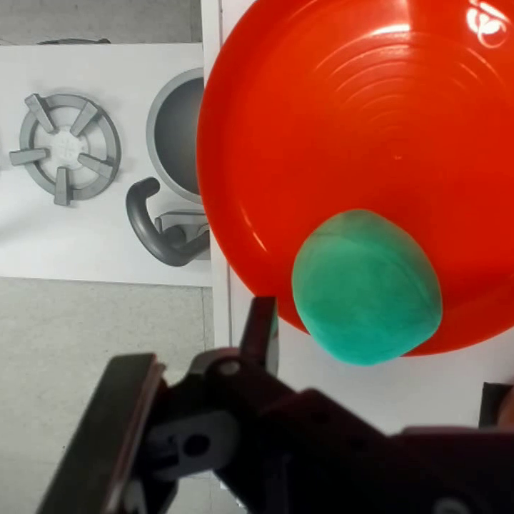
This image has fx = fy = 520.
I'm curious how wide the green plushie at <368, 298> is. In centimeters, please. 5.6 cm.
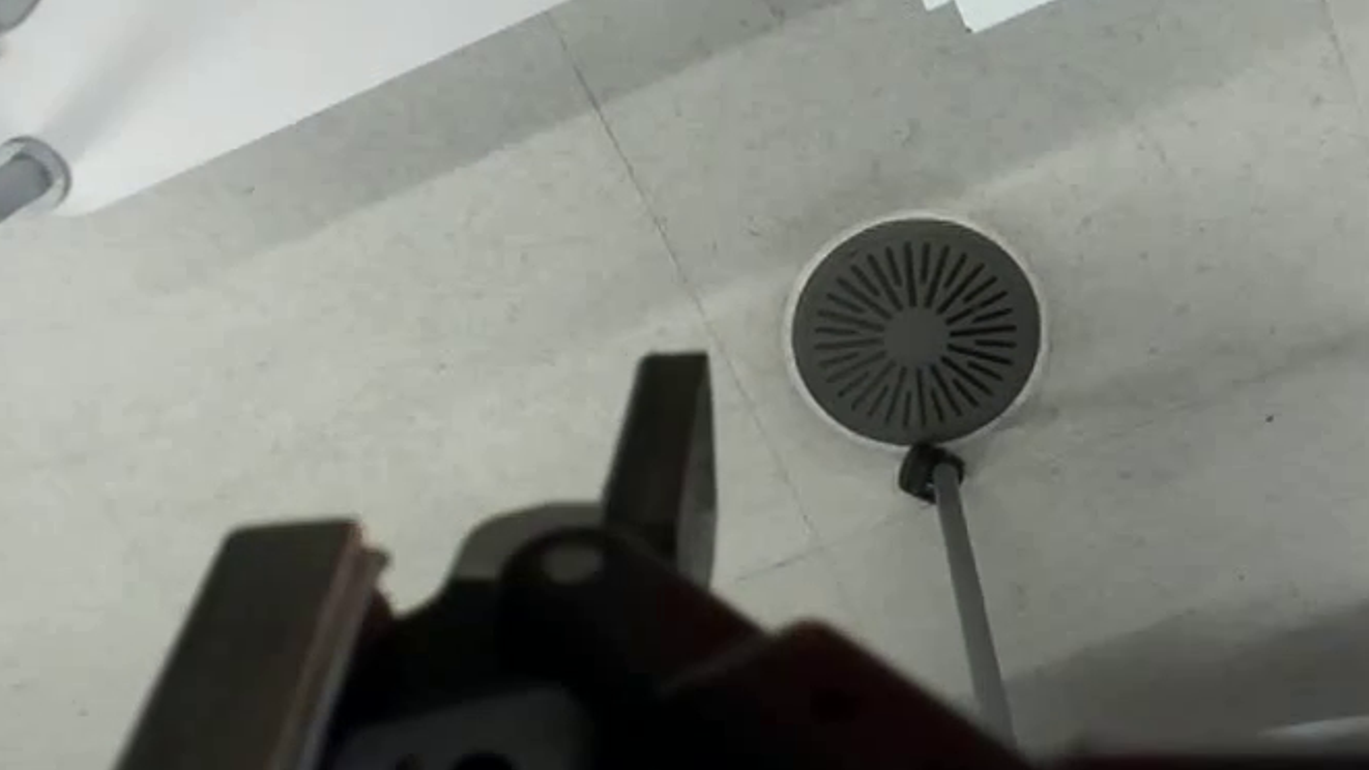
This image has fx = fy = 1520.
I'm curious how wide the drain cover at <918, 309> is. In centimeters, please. 22.6 cm.
